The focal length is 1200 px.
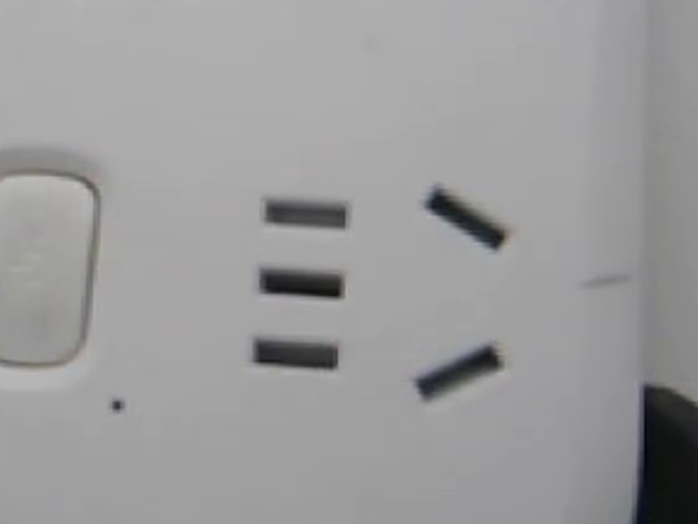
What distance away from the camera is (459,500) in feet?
0.337

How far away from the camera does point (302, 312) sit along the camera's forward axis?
0.346 ft

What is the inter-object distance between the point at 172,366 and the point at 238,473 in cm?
1.1

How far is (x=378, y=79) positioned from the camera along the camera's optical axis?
0.360 feet

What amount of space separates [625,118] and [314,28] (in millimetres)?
29

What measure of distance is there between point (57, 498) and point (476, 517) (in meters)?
0.035

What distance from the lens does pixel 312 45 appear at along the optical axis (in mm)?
110

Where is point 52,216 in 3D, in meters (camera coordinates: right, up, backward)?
(-0.027, 0.004, -0.107)

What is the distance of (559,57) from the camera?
11.0 centimetres

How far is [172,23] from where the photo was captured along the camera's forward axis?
0.111 meters

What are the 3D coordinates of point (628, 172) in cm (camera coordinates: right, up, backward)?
(2.4, 0.8, -10.9)

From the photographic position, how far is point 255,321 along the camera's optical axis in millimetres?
105

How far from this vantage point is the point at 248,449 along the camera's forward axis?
0.103 m

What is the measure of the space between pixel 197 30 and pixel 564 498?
52mm

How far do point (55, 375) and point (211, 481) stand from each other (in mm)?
17

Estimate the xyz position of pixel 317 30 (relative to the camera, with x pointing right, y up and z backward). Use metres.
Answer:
(-0.003, 0.021, -0.111)

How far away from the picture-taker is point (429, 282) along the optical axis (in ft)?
0.348
